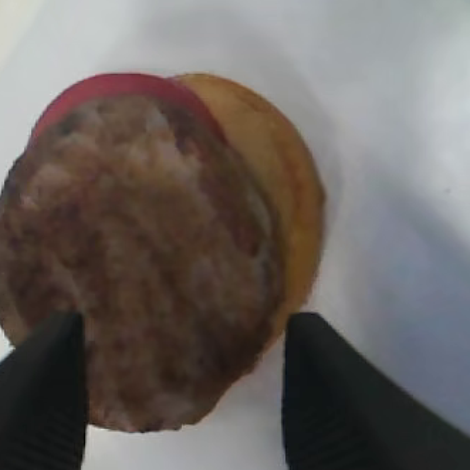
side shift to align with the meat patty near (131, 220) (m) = 0.014 to the left
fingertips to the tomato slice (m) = 0.087
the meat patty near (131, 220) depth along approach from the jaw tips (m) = 0.054
